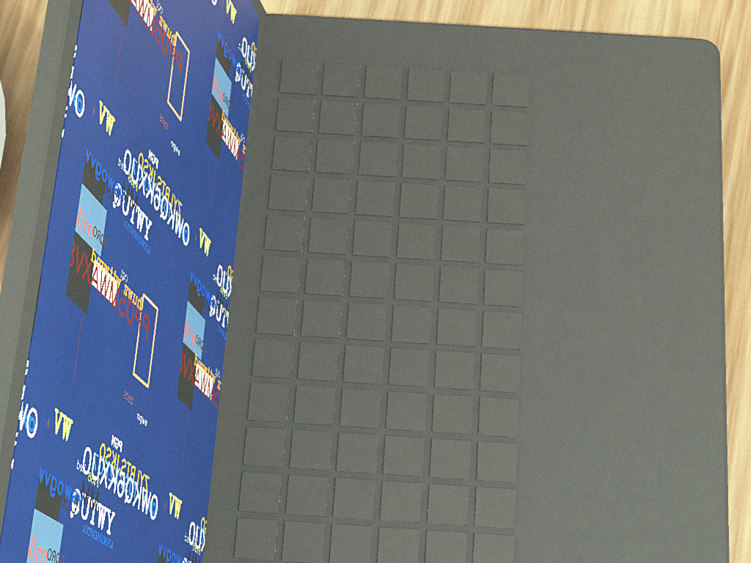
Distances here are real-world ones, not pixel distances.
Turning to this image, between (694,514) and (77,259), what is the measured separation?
278 mm

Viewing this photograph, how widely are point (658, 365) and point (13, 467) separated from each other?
0.300 meters

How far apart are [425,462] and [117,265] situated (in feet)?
0.556

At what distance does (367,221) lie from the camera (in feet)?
2.207

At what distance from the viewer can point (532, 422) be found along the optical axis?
64.0 cm

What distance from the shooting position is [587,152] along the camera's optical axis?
0.685m

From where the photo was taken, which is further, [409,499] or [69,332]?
[409,499]

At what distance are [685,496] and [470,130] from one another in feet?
0.606

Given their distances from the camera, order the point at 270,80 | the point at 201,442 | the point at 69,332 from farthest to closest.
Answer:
the point at 270,80 > the point at 201,442 > the point at 69,332

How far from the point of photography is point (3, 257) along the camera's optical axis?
0.679m

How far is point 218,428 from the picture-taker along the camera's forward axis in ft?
2.078

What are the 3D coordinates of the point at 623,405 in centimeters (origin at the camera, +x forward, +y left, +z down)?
(64.3, -10.2, 5.1)

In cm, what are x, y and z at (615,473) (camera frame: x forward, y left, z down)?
(63.3, -9.8, 7.8)

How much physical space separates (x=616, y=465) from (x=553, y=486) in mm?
27

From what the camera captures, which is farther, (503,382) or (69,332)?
(503,382)

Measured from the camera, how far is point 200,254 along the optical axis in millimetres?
614

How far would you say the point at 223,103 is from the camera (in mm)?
646

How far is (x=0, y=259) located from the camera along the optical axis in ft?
2.226

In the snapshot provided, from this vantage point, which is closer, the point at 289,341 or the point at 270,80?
the point at 289,341

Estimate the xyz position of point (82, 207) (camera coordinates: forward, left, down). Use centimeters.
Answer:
(50.2, 9.5, -2.4)

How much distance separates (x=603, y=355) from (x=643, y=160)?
0.093 metres

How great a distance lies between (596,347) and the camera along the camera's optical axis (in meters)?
0.652

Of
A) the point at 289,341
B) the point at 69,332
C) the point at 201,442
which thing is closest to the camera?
the point at 69,332
